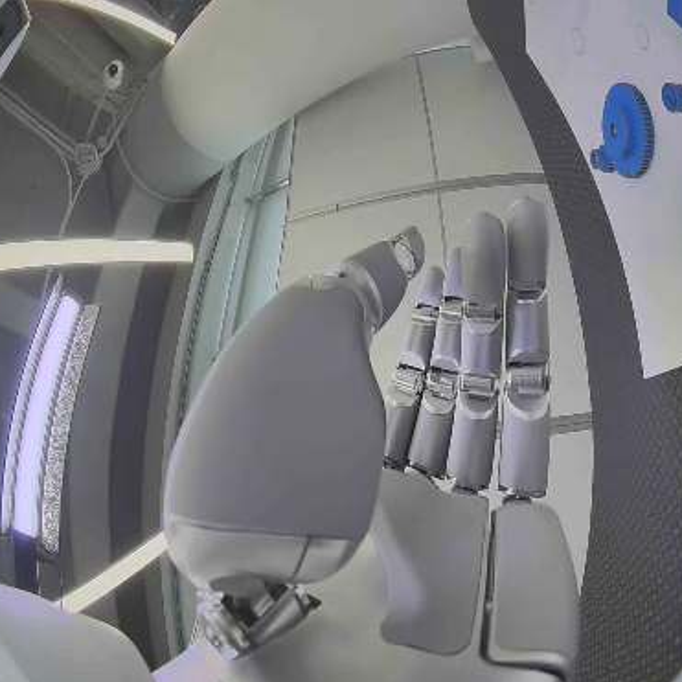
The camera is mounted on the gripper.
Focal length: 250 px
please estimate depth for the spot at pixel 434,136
It's roughly 117.2 cm from the lens.

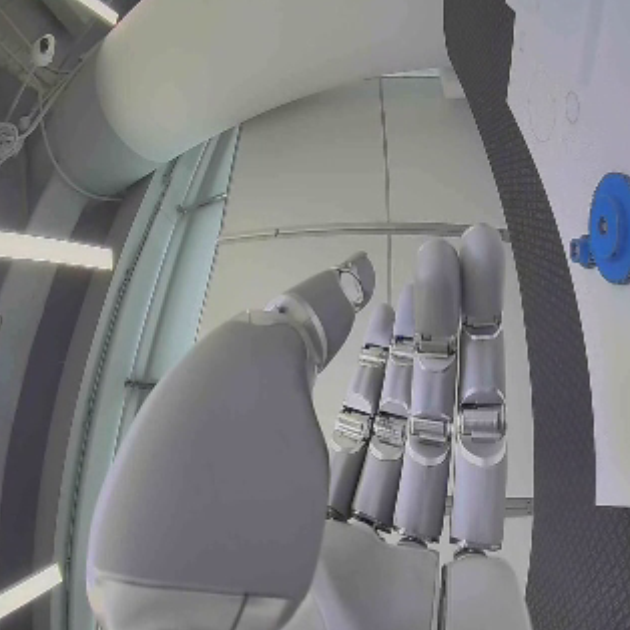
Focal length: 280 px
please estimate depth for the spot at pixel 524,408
It's roughly 91.7 cm from the lens.

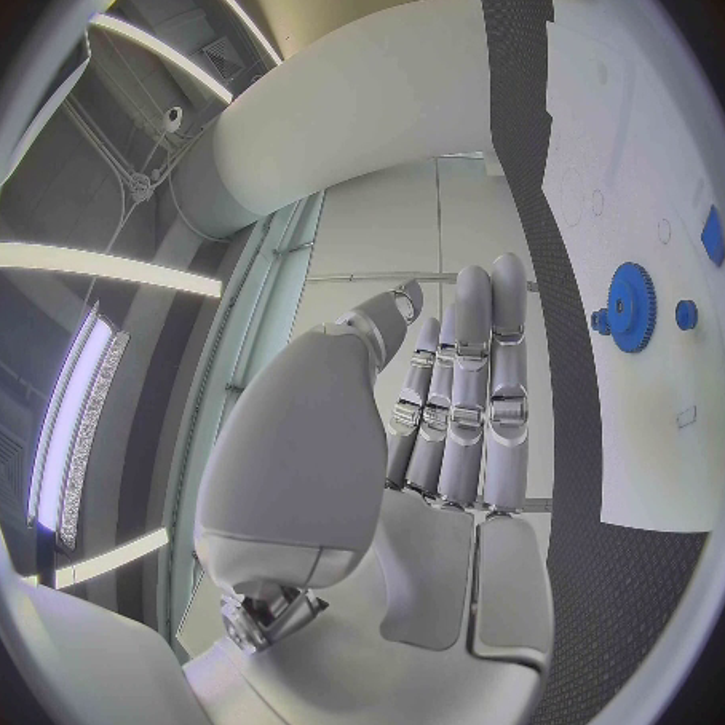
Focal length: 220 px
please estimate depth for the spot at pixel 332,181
It's roughly 127.0 cm from the lens.

